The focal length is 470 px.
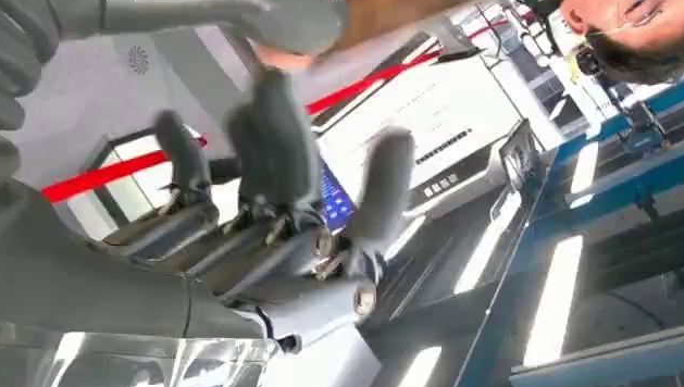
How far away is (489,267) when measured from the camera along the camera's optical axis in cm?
394.8

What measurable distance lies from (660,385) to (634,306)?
2.960 ft

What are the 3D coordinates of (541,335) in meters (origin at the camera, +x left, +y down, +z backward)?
(-1.120, 0.798, -2.683)

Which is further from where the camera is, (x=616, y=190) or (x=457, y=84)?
(x=457, y=84)

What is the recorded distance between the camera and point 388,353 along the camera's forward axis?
3857mm

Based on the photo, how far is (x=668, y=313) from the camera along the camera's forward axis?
9.280ft

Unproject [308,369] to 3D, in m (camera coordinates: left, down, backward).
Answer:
(0.243, 1.258, -3.427)

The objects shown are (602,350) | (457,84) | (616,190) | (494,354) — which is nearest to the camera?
(602,350)

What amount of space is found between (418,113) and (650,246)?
398.2 cm

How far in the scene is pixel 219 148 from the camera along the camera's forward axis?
145.9cm

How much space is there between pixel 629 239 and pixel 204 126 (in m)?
3.295

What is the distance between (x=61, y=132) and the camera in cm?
274.0

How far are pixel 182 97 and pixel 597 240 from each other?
3.473m

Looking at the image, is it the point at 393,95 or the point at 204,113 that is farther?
the point at 393,95

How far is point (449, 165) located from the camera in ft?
22.133

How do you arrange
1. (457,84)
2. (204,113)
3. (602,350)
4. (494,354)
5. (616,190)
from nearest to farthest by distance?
1. (204,113)
2. (602,350)
3. (494,354)
4. (616,190)
5. (457,84)

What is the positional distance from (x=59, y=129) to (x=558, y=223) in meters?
3.809

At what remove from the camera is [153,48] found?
1.430 meters

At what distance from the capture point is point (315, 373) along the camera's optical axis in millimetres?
3454

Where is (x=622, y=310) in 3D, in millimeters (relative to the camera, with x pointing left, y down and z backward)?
(-1735, 723, -2937)

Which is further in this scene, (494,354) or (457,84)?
(457,84)

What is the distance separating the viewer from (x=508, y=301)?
3.266 meters

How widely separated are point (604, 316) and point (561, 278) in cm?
32.3
